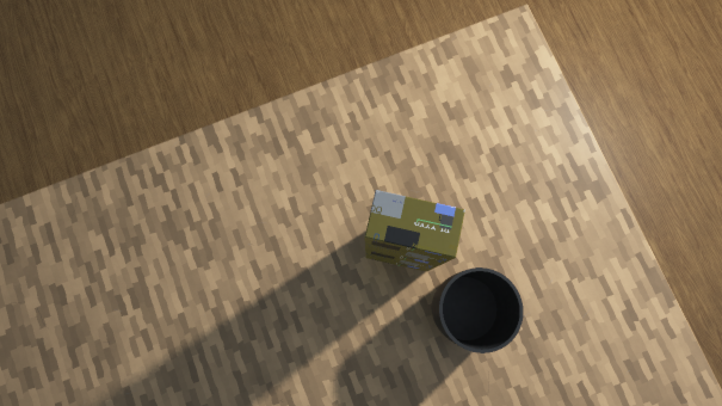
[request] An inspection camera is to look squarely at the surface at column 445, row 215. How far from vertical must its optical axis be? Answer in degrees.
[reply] Roughly 0°
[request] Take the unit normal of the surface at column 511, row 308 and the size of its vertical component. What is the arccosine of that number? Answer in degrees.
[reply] Roughly 89°
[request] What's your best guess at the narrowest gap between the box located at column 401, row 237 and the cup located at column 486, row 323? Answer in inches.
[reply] Roughly 0.8 inches
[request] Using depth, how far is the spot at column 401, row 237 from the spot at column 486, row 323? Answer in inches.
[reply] Roughly 9.7 inches
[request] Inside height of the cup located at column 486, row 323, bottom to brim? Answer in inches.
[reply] Roughly 3.2 inches
